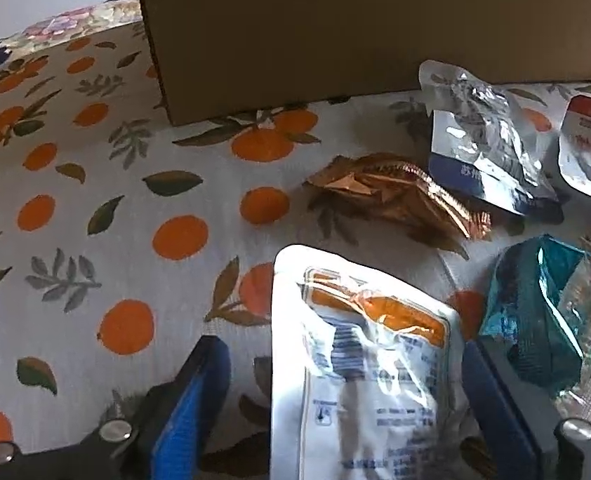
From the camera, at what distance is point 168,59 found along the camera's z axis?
0.556ft

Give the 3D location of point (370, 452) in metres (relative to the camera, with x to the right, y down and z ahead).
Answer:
(0.017, 0.051, 0.094)

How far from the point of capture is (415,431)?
9.8cm

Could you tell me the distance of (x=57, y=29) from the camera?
2.881ft

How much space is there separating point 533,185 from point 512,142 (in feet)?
0.067

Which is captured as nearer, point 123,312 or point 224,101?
point 123,312

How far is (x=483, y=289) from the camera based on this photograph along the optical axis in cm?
13.8

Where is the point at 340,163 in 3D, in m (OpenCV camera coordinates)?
(0.018, -0.031, 0.174)

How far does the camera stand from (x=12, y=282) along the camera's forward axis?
5.82 inches

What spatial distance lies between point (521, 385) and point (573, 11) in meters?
0.214

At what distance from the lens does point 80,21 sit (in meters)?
0.901

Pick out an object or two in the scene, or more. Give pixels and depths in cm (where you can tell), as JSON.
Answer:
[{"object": "teal wrapper", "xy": [527, 316], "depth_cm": 11.1}, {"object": "orange-print cloth", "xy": [21, 217], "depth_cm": 16.9}, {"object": "blue-white bag", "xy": [485, 147], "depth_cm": 15.7}, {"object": "orange band", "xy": [400, 318]}, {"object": "copper wrapper", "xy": [401, 189], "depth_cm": 14.5}]

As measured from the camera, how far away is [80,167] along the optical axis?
18.7 cm

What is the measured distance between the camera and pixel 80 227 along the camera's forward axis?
164 mm

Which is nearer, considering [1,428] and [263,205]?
[1,428]

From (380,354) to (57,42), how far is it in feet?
3.438

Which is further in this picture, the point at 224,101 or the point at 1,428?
the point at 224,101

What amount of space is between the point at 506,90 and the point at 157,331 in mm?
216
